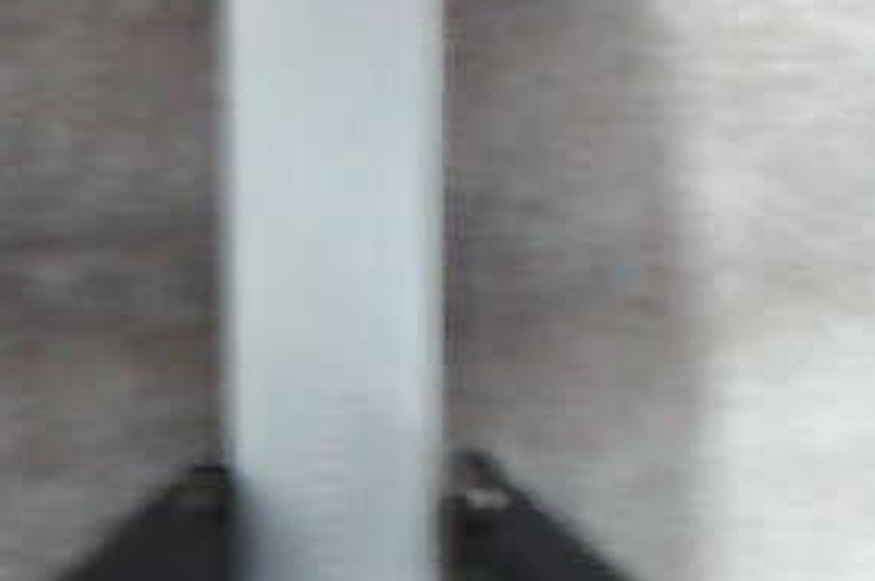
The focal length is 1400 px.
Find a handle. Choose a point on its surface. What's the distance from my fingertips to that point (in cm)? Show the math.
Where the fingertips would meet: pixel (341, 501), depth ≈ 13.3 cm
Handle: pixel (332, 91), depth ≈ 11.8 cm
Forward = object depth − fingertip depth = 11.8 − 13.3 = -1.5 cm
Right of the fingertips ≈ -0.1 cm
Down from the fingertips ≈ -3.8 cm
Straight-line distance = √(forward² + right² + down²) = √((-1.5)² + (-0.1)² + (-3.8)²) = 4.1 cm
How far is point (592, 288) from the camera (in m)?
0.144
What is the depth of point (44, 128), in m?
0.132
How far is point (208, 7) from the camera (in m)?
0.137
